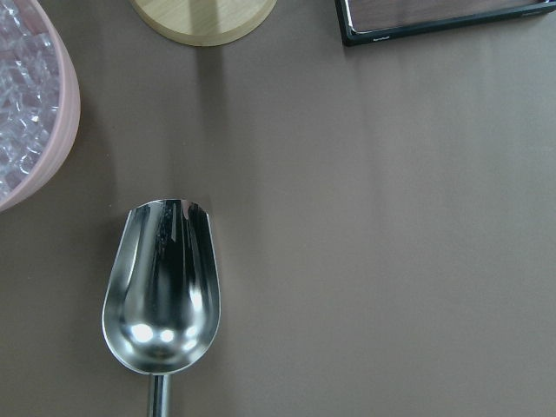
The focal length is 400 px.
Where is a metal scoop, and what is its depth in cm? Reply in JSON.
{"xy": [161, 310], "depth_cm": 34.5}
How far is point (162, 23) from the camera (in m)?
0.374
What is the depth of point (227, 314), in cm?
38.3
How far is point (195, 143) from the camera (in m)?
0.383
